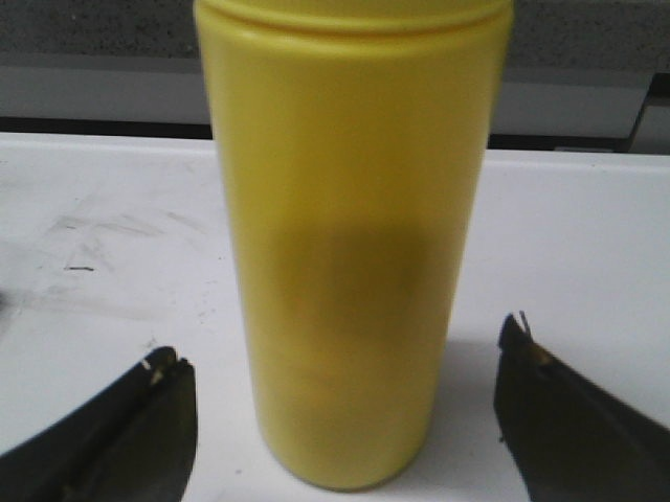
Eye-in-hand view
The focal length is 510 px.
Question: Operator question: how far should I jog the arm left/right and up/down to center on the bottle in metres? Digits only. Use signs: + is left and up.
Answer: [0.00, 0.06]

Question: Give the depth of the bottle relative to the camera. Measure in metres. Digits only.
Answer: 0.09

